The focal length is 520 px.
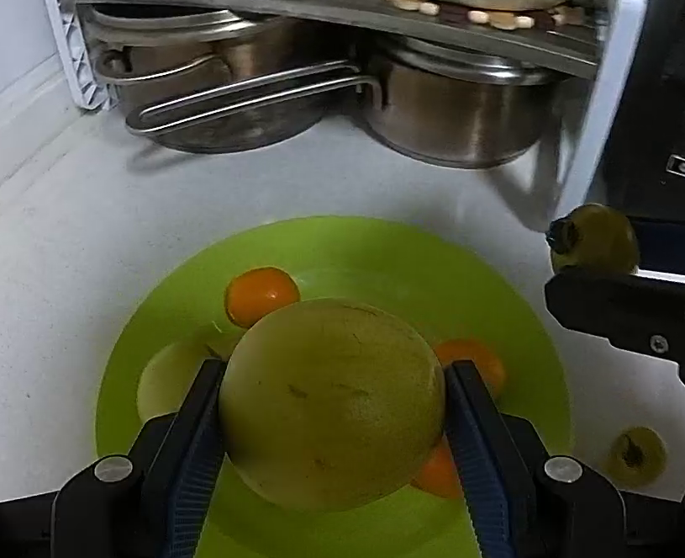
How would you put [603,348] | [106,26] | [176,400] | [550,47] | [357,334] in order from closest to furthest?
1. [357,334]
2. [176,400]
3. [550,47]
4. [603,348]
5. [106,26]

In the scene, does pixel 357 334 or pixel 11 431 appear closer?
pixel 357 334

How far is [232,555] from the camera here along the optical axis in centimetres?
18.6

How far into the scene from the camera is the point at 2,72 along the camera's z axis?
1.057ft

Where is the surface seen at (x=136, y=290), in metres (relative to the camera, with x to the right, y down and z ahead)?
(-0.121, 0.008, 0.287)

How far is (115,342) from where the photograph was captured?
0.26 metres

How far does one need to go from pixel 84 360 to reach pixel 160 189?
0.458 ft

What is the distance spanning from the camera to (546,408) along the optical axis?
0.729 feet

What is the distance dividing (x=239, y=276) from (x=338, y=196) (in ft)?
0.36

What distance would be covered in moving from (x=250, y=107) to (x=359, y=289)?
4.98 inches

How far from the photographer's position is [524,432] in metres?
0.09

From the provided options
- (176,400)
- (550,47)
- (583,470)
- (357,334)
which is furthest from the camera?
(550,47)

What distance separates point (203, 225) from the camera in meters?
0.32

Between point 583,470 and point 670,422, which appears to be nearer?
point 583,470

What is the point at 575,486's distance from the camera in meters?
0.07

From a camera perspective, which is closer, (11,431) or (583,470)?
(583,470)

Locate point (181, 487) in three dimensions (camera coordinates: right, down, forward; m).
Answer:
(-0.026, 0.034, 0.076)

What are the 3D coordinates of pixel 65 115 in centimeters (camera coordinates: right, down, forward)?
(-24.3, -13.9, 38.9)

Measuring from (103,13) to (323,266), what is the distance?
0.752 ft

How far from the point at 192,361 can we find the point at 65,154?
273 mm

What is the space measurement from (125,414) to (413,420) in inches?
6.76

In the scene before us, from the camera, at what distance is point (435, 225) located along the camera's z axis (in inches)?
12.66

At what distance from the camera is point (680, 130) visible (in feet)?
0.80
